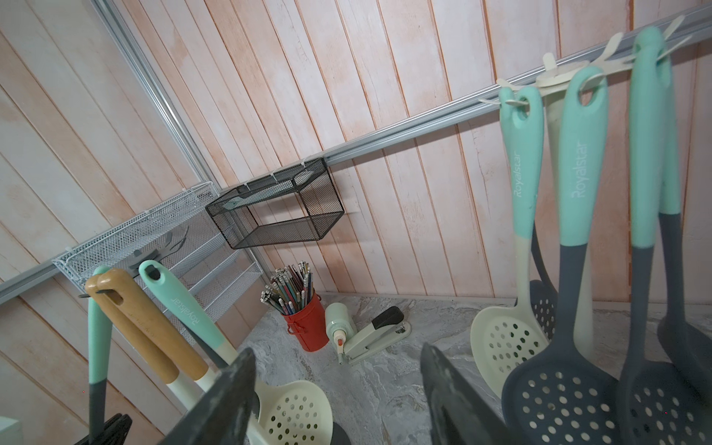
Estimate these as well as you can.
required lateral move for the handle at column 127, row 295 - left
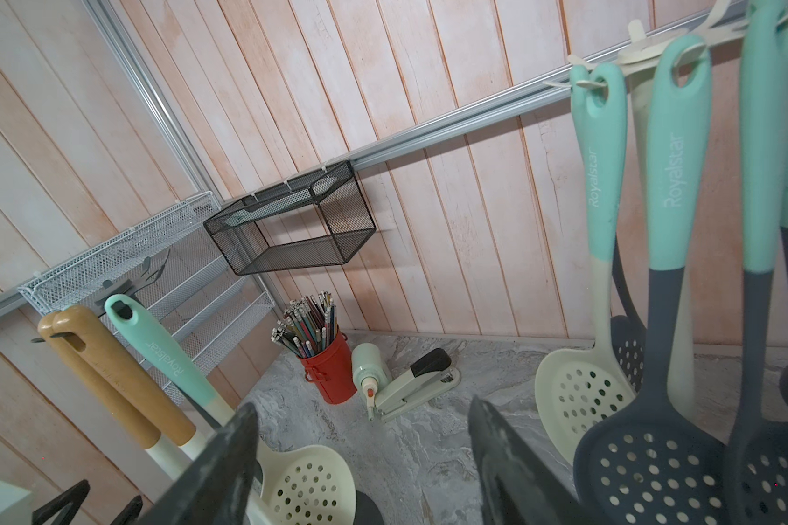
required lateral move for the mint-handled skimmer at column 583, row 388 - right
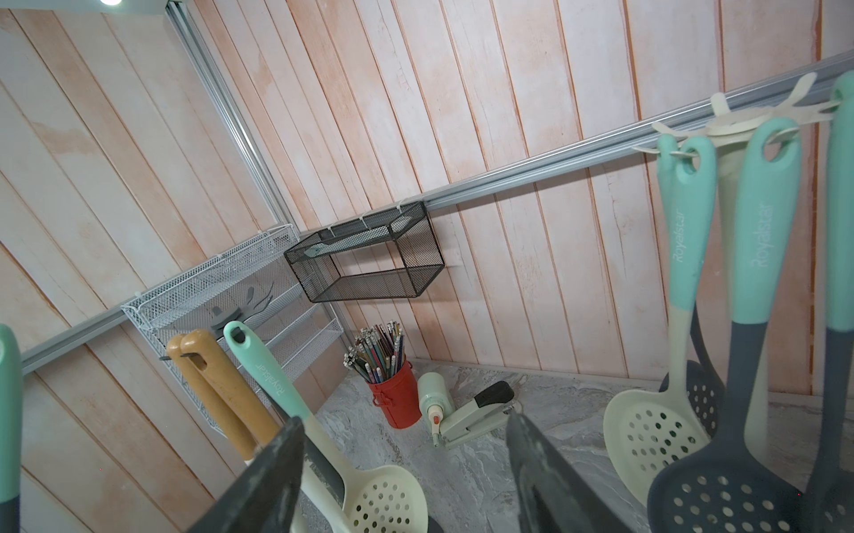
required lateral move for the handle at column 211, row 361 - left
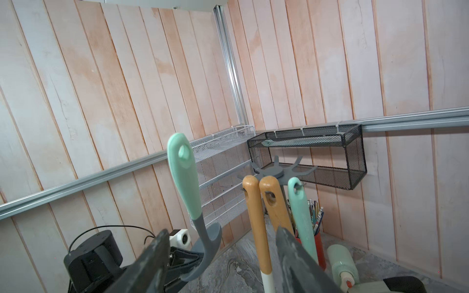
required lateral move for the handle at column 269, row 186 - right
